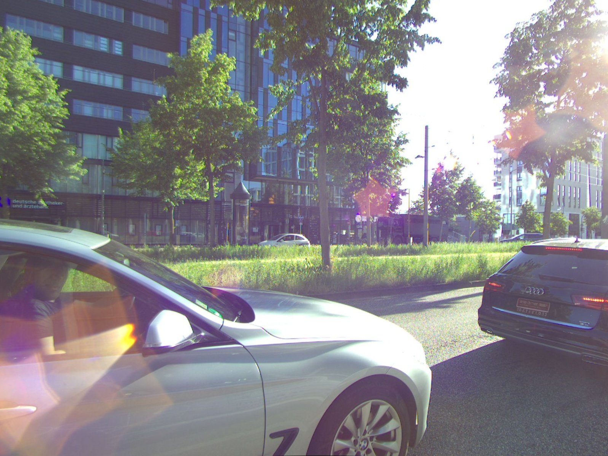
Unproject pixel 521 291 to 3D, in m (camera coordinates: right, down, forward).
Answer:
(2.48, 0.69, 4.17)

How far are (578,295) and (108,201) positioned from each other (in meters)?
42.8

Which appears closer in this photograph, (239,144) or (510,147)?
(510,147)

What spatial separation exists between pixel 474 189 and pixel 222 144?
764 inches

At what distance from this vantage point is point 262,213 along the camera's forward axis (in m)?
47.3

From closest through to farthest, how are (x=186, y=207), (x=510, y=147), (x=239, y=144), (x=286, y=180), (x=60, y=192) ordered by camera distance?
(x=510, y=147), (x=239, y=144), (x=60, y=192), (x=186, y=207), (x=286, y=180)

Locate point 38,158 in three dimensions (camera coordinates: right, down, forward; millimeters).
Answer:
(-16480, -4147, 24019)

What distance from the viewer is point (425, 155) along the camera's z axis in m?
26.5

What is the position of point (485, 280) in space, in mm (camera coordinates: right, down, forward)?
(2371, 659, 4779)

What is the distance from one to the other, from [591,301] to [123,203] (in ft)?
139

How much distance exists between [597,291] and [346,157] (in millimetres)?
18325

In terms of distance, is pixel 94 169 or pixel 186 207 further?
pixel 186 207

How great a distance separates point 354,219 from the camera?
2135 inches

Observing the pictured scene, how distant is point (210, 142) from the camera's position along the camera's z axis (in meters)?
18.3

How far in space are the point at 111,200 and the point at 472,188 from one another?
114ft

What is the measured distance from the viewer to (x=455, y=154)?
43226mm

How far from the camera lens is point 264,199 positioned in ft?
191

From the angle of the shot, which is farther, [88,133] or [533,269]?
[88,133]

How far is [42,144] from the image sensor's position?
90.8 ft

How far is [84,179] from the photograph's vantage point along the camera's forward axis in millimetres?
38642

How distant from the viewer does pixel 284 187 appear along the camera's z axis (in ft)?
162

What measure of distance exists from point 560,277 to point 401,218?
4075cm

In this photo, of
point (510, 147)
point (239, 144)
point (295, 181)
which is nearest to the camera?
point (510, 147)
